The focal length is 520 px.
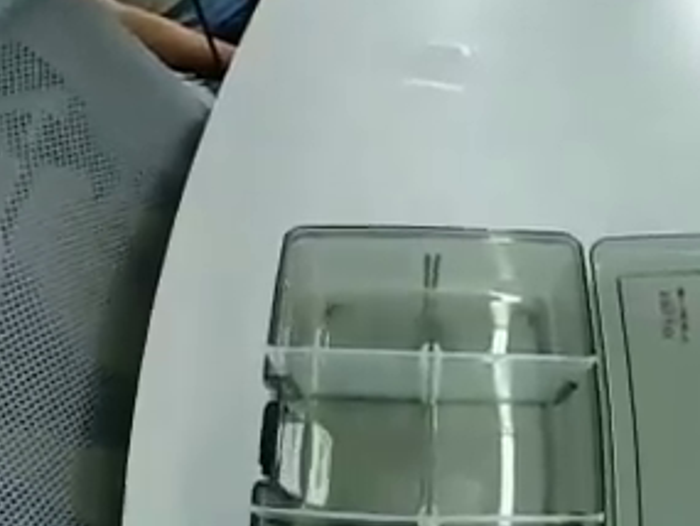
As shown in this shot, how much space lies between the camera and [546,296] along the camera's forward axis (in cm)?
21.4

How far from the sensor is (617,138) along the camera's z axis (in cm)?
28.0

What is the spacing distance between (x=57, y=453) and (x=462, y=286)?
20.8 centimetres

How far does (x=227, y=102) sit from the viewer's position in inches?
12.90

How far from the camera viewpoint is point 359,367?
0.590 feet

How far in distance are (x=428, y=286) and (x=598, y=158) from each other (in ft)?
0.444

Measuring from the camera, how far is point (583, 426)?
157 millimetres

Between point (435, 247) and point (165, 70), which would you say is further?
point (165, 70)

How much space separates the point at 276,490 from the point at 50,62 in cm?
24.9

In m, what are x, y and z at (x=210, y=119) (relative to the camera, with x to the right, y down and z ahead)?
(-0.090, -0.097, 0.321)

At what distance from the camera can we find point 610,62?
322mm

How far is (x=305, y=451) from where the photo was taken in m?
0.201

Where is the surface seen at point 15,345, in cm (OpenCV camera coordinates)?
(-16.1, 2.8, 21.1)

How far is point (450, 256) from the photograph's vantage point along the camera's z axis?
8.19 inches

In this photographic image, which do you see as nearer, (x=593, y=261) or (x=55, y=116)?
(x=593, y=261)

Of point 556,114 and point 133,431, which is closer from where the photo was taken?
point 133,431

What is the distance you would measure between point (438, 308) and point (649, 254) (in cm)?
9.5
